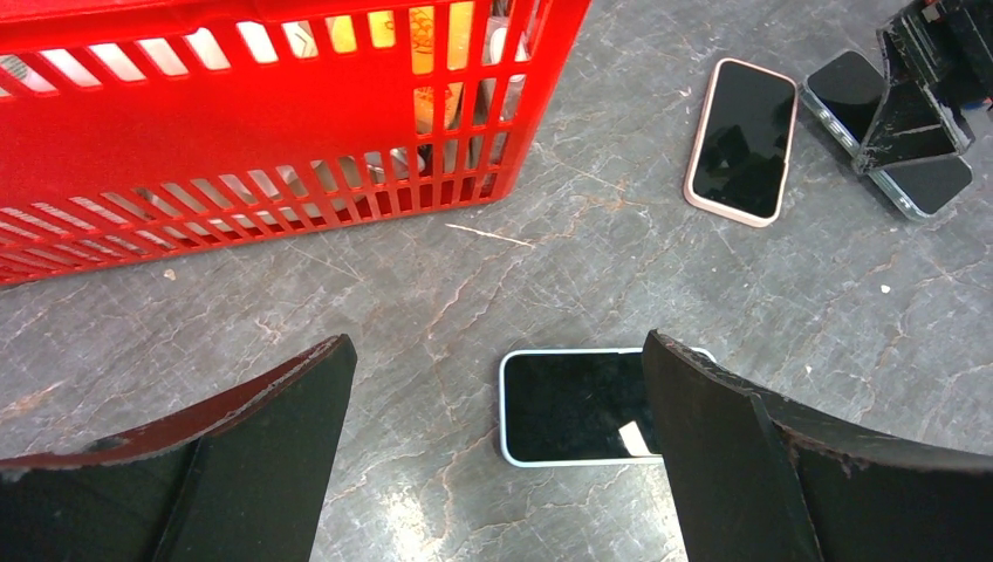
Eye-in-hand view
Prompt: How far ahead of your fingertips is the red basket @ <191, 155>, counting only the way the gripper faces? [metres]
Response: 0.123 metres

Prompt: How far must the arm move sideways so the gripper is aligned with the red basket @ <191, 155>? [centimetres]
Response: left by 15.0 centimetres

